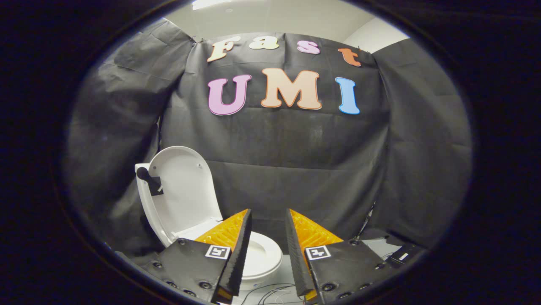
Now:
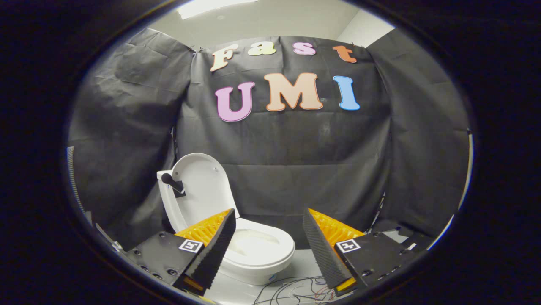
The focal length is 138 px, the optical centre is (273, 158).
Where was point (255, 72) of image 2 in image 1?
[253, 65]
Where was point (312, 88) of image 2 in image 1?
[312, 87]
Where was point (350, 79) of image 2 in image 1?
[352, 82]
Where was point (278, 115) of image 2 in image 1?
[273, 112]
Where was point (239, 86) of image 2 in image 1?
[234, 78]
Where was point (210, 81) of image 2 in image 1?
[205, 71]
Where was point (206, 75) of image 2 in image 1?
[202, 65]
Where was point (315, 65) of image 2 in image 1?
[317, 64]
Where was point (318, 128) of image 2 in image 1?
[314, 130]
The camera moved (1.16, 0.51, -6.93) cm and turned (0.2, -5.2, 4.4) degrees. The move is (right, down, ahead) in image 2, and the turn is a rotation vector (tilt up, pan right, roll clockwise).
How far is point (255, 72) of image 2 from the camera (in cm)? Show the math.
Same point in image 1: (253, 65)
Lens distortion: too large to triangulate
Depth ≈ 77.9 cm
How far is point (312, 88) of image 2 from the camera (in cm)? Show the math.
Same point in image 1: (312, 87)
Lens distortion: too large to triangulate
Depth ≈ 75.6 cm
